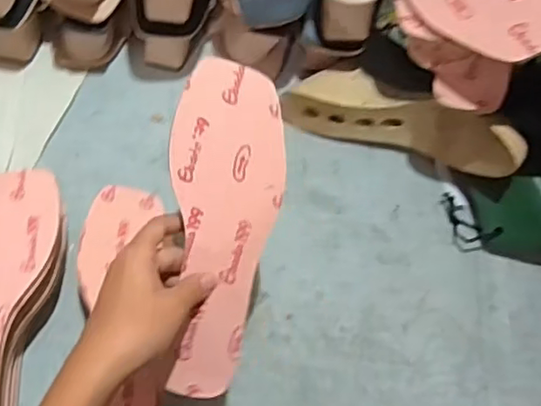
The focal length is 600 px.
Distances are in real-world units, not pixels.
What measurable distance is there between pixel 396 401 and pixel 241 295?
0.21 metres

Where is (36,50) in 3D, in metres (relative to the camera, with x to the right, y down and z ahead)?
(-0.271, -0.176, 0.644)

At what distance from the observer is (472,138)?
0.59 meters

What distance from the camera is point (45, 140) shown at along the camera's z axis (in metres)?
0.61

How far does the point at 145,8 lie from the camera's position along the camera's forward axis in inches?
22.73

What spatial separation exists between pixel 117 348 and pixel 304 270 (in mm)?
277

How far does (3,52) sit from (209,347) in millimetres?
416

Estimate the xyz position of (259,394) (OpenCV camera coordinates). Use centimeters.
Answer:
(-1.4, 16.9, 56.8)

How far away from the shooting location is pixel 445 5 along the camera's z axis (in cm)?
52.0

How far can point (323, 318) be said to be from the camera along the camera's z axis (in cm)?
59.5

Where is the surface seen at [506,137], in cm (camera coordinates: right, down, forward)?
(20.4, -6.1, 56.4)

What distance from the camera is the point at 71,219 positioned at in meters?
0.58

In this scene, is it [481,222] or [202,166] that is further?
[481,222]

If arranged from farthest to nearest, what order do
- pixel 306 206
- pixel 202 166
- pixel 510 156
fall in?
pixel 306 206 → pixel 510 156 → pixel 202 166

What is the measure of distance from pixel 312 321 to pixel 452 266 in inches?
6.01

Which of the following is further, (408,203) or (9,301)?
(408,203)

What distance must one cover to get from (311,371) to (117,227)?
22.1 cm

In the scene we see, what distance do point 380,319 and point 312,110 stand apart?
216 mm

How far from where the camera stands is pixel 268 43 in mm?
651

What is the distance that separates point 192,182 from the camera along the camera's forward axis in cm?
43.5

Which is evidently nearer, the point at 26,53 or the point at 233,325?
the point at 233,325

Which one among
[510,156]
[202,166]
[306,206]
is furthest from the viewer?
[306,206]

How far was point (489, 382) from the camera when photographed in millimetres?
603
